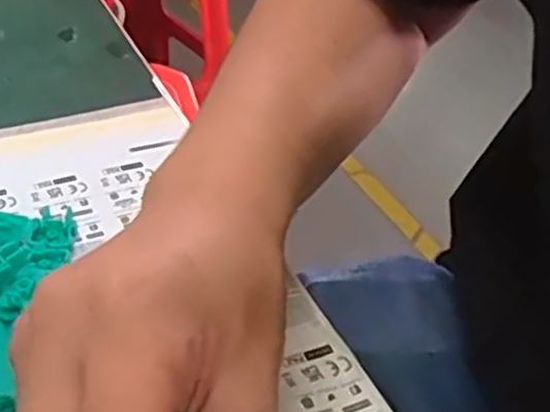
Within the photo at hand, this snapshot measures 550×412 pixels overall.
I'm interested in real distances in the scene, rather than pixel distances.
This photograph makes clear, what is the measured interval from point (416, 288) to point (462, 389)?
6.4 centimetres

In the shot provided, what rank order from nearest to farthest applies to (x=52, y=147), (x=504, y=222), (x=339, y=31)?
(x=339, y=31) < (x=52, y=147) < (x=504, y=222)

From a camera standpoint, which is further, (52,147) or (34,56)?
(34,56)

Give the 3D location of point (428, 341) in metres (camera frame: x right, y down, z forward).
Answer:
(0.076, 0.069, 0.409)

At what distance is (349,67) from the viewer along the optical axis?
34.0 centimetres

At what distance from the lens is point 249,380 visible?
0.211 m

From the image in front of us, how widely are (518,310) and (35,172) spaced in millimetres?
254

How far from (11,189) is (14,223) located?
0.104ft

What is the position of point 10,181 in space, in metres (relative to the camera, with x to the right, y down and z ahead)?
(-0.129, -0.011, 0.346)

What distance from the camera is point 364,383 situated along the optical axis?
295 mm

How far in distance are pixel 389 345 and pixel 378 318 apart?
0.018 meters

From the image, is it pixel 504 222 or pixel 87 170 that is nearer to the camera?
pixel 87 170

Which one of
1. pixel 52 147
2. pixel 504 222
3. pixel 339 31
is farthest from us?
pixel 504 222

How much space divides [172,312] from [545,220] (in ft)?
0.908

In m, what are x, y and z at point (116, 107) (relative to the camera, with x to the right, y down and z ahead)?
(-0.089, -0.056, 0.407)

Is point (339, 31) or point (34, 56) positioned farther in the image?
point (34, 56)

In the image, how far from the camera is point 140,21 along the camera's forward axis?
5.348 ft

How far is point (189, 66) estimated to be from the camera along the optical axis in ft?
5.643

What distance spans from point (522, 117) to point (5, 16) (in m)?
0.319

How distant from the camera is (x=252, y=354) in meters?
0.211

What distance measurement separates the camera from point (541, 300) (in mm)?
407

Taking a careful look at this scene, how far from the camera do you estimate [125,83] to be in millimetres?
424

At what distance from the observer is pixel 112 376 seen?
172 mm
